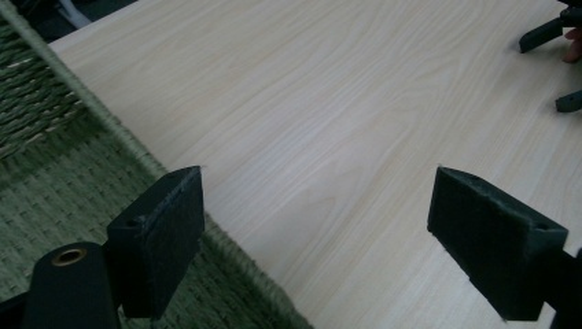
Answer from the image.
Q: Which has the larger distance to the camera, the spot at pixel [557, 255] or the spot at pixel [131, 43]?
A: the spot at pixel [131, 43]
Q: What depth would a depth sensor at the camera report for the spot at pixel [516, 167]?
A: 28.0 centimeters
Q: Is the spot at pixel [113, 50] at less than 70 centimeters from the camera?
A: yes
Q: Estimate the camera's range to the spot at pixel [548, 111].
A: 31.6 centimeters
